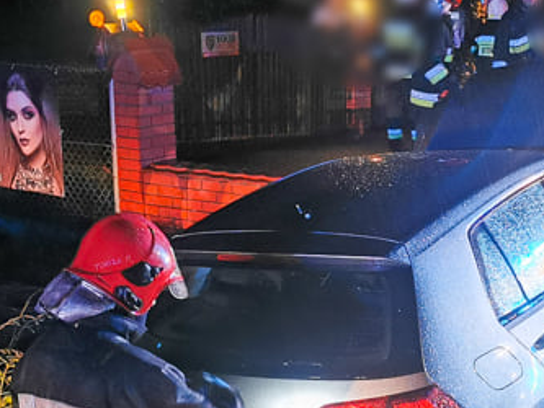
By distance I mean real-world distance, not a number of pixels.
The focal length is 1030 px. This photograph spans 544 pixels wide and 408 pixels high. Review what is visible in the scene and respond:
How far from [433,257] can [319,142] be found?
1085cm

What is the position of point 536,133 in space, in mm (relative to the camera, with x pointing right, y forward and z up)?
(1575, 6112, 422)

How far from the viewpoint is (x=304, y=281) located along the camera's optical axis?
372 cm

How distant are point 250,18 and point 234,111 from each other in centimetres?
193

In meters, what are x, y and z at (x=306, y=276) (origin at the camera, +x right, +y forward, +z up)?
(0.12, 3.71, -0.26)

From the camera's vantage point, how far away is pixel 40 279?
8030 mm

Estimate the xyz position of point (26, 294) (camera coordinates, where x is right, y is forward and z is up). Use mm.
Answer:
(-1763, 7566, -662)

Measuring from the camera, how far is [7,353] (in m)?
4.85

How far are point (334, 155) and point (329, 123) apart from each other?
9.13 ft

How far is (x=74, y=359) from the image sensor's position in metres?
2.69

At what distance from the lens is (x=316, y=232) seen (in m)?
3.79

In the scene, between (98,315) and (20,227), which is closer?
(98,315)

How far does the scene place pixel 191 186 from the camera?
841cm

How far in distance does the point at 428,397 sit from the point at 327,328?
435 millimetres

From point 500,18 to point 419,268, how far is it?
6.23 m

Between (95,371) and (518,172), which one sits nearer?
(95,371)

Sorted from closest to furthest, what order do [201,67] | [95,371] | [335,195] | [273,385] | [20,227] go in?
[95,371]
[273,385]
[335,195]
[20,227]
[201,67]

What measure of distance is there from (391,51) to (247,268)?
7.19 meters

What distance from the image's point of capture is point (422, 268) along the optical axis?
3.57 meters

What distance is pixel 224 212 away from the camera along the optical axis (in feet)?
14.3

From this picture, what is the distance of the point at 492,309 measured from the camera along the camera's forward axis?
12.2 ft

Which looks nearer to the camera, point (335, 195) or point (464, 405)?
point (464, 405)

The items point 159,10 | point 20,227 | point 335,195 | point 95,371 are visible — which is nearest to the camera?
point 95,371
